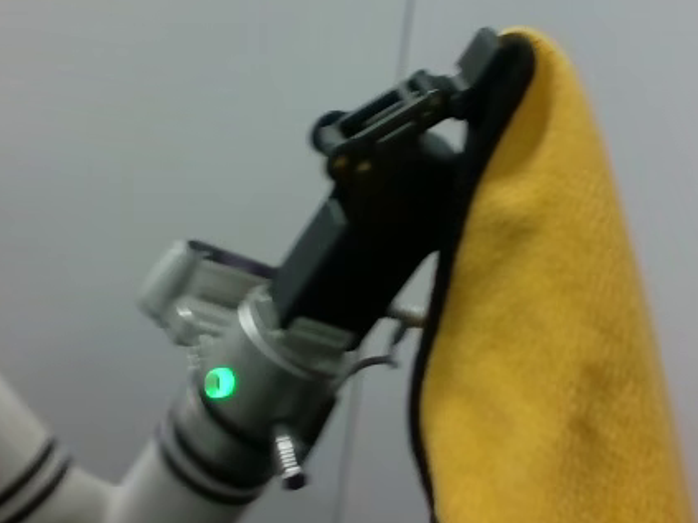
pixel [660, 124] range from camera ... 86 cm.
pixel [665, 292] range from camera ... 87 cm.
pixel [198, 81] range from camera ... 80 cm.
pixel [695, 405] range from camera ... 87 cm.
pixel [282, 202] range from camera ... 81 cm.
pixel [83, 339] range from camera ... 78 cm.
